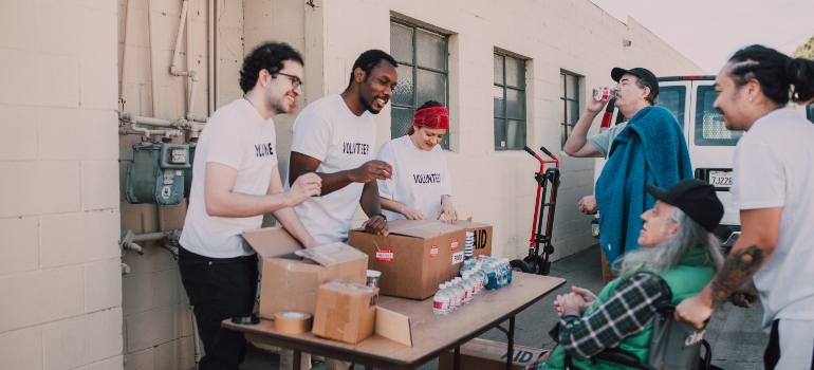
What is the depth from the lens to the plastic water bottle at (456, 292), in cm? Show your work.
Opposite edges: (454, 278), (460, 305)
Real size parallel to the image plane ≈ 12.8 cm
Size in the image = √((460 − 454)² + (305 − 278)²) = 28 px
Focal length ≈ 640 px
Distance from the camera = focal length × real size / size in the image = 640 × 12.8 / 28 = 292.6 cm
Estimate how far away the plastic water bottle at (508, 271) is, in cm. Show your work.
Opposite edges: (509, 262), (510, 283)
Real size parallel to the image plane ≈ 11.3 cm
Size in the image = √((510 − 509)² + (283 − 262)²) = 21 px
Distance from the camera = focal length × real size / size in the image = 640 × 11.3 / 21 = 344.4 cm
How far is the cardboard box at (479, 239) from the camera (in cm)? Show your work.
Opposite edges: (474, 222), (475, 257)
Real size parallel to the image plane ≈ 19.8 cm
Size in the image = √((475 − 474)² + (257 − 222)²) = 35 px
Distance from the camera = focal length × real size / size in the image = 640 × 19.8 / 35 = 362.1 cm
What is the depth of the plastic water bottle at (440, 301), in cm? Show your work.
Opposite edges: (441, 283), (441, 315)
Real size parallel to the image plane ≈ 13.3 cm
Size in the image = 315 − 283 = 32 px
Distance from the camera = focal length × real size / size in the image = 640 × 13.3 / 32 = 266.0 cm
